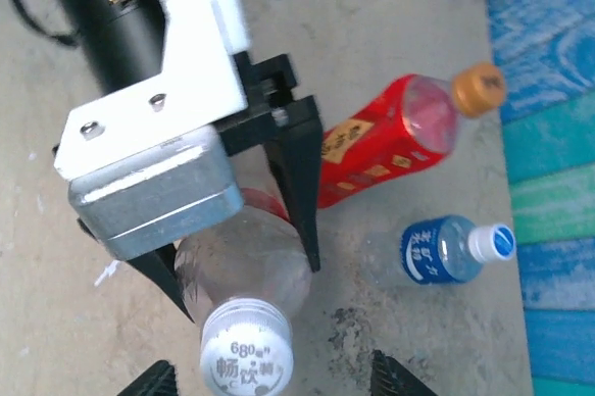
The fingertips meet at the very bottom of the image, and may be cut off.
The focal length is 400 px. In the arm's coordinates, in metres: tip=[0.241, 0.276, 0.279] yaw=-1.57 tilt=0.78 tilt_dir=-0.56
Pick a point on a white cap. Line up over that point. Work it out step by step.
White cap: at (245, 352)
Going straight down, the gripper lands at: (230, 363)
Offset right in the image ≈ 0.004 m
Offset up in the image ≈ 0.003 m
Image right, in the arm's axes = (cos(yaw), sin(yaw)) = (cos(-1.57), sin(-1.57)) = (0.001, -1.000)
Image up, in the arm's axes = (-sin(yaw), cos(yaw)) = (1.000, 0.001)
Move = offset right × image right + offset up × image up = 0.004 × (0.001, -1.000) + 0.003 × (1.000, 0.001) = (0.003, -0.004) m
Goal = tip + move = (0.241, 0.276) + (0.003, -0.004) = (0.244, 0.272) m
Length of the move = √(0.003² + (-0.004)²) = 0.005 m
Lined up already (within 0.02 m)? 0.005 < 0.02, so yes
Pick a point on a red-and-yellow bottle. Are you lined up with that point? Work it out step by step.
Red-and-yellow bottle: at (376, 143)
Going straight down, the gripper lands at: (230, 363)
Offset right in the image ≈ 0.153 m
Offset up in the image ≈ 0.136 m
Image right, in the arm's axes = (cos(yaw), sin(yaw)) = (cos(-1.57), sin(-1.57)) = (0.001, -1.000)
Image up, in the arm's axes = (-sin(yaw), cos(yaw)) = (1.000, 0.001)
Move = offset right × image right + offset up × image up = 0.153 × (0.001, -1.000) + 0.136 × (1.000, 0.001) = (0.136, -0.153) m
Goal = tip + move = (0.241, 0.276) + (0.136, -0.153) = (0.377, 0.123) m
Length of the move = √(0.136² + (-0.153)²) = 0.205 m
Lined up (within 0.02 m)? 0.205 ≥ 0.02, so no
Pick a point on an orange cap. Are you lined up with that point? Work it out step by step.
Orange cap: at (478, 90)
Going straight down, the gripper lands at: (230, 363)
Offset right in the image ≈ 0.166 m
Offset up in the image ≈ 0.144 m
Image right, in the arm's axes = (cos(yaw), sin(yaw)) = (cos(-1.57), sin(-1.57)) = (0.001, -1.000)
Image up, in the arm's axes = (-sin(yaw), cos(yaw)) = (1.000, 0.001)
Move = offset right × image right + offset up × image up = 0.166 × (0.001, -1.000) + 0.144 × (1.000, 0.001) = (0.144, -0.166) m
Goal = tip + move = (0.241, 0.276) + (0.144, -0.166) = (0.385, 0.110) m
Length of the move = √(0.144² + (-0.166)²) = 0.220 m
Lined up (within 0.02 m)? 0.220 ≥ 0.02, so no
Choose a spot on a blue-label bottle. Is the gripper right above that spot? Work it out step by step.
Blue-label bottle: at (440, 249)
Going straight down, the gripper lands at: (230, 363)
Offset right in the image ≈ 0.241 m
Offset up in the image ≈ 0.064 m
Image right, in the arm's axes = (cos(yaw), sin(yaw)) = (cos(-1.57), sin(-1.57)) = (0.001, -1.000)
Image up, in the arm's axes = (-sin(yaw), cos(yaw)) = (1.000, 0.001)
Move = offset right × image right + offset up × image up = 0.241 × (0.001, -1.000) + 0.064 × (1.000, 0.001) = (0.064, -0.241) m
Goal = tip + move = (0.241, 0.276) + (0.064, -0.241) = (0.305, 0.035) m
Length of the move = √(0.064² + (-0.241)²) = 0.249 m
Lined up (within 0.02 m)? 0.249 ≥ 0.02, so no
